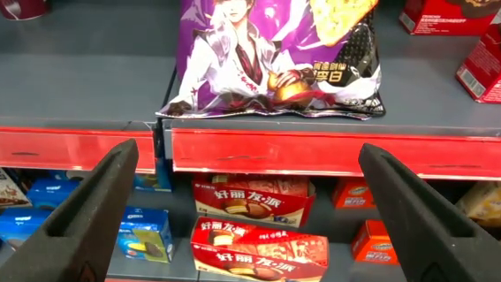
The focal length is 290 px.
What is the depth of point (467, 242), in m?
0.072
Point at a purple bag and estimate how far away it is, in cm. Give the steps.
Position in the image: (277, 57)
Endpoints: (178, 59), (377, 59)
Size in pixels = 377 − 178 = 199 px
Real size ≈ 15.4 cm
Distance from the camera = focal length × real size ÷ size in pixels = 290 × 15.4 ÷ 199 = 22.4 cm
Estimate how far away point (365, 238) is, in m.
0.525
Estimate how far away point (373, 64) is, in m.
0.220
